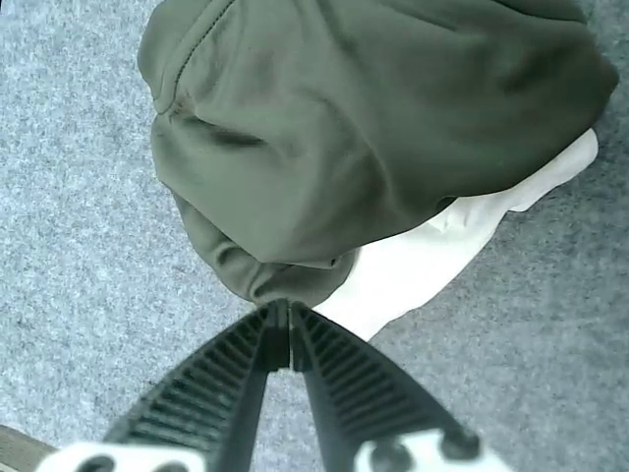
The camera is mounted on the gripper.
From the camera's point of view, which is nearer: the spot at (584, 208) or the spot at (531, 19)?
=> spot at (531, 19)
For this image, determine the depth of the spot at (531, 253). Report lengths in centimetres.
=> 23.3
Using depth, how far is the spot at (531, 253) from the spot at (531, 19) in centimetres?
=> 11.3
